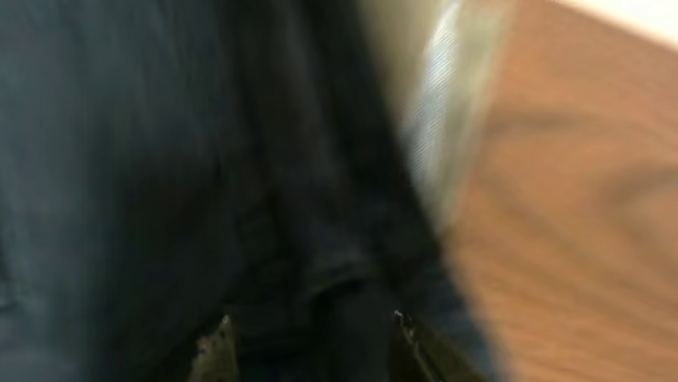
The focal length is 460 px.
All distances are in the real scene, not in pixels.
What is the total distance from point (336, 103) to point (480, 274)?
0.099m

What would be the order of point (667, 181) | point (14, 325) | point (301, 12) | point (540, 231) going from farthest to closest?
point (667, 181) → point (540, 231) → point (301, 12) → point (14, 325)

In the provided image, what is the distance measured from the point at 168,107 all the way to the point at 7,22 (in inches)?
2.72

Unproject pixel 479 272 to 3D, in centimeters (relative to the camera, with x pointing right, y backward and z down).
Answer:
(6.2, -21.0, 3.6)

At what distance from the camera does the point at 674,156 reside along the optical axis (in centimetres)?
24.6

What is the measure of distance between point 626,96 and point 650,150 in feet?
0.099

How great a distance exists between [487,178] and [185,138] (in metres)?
0.135

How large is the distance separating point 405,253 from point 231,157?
0.270ft

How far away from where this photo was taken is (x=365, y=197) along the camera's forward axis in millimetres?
196

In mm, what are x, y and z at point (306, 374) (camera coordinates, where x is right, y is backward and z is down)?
(-13, -178, 69)

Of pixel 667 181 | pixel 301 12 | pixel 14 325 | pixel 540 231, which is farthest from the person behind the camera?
pixel 667 181

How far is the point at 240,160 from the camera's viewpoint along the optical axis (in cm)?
18.5

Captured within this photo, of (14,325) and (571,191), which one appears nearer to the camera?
(14,325)

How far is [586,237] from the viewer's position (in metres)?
0.226

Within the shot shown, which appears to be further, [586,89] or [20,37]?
[586,89]

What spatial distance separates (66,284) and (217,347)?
113mm

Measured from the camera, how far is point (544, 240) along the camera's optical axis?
0.724 ft

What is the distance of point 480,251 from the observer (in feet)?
0.695

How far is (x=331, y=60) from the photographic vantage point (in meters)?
0.200

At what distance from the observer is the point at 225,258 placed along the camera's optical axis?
18.0 centimetres

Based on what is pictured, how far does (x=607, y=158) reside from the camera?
23.5 centimetres

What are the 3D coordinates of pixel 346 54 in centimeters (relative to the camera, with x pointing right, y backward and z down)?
(0.3, -20.2, -6.0)

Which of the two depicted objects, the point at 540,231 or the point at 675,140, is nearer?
the point at 540,231
